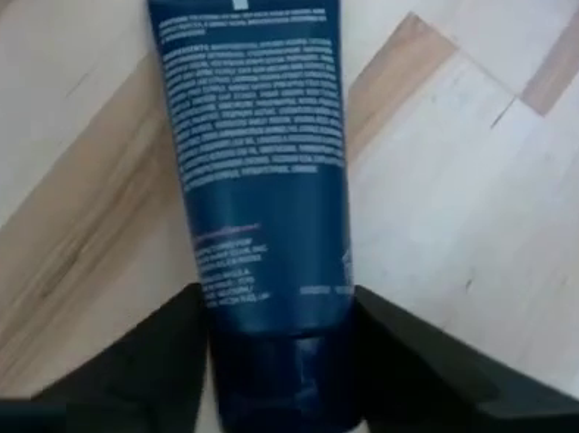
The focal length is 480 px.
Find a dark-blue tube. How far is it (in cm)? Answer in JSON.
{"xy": [253, 176], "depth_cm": 8.8}
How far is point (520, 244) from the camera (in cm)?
11.0
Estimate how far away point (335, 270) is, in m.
0.089
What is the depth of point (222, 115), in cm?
8.9
